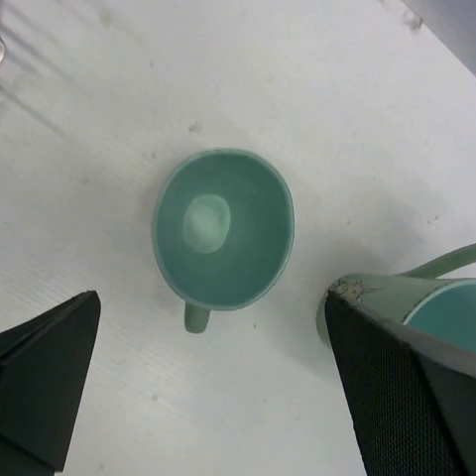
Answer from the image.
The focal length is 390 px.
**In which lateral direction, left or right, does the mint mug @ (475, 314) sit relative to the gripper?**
The mint mug @ (475, 314)? right.

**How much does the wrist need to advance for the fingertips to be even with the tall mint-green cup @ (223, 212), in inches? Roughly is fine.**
Roughly 4 in ahead of the tips.

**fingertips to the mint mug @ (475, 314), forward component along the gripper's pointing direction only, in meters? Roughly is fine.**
0.04 m ahead.

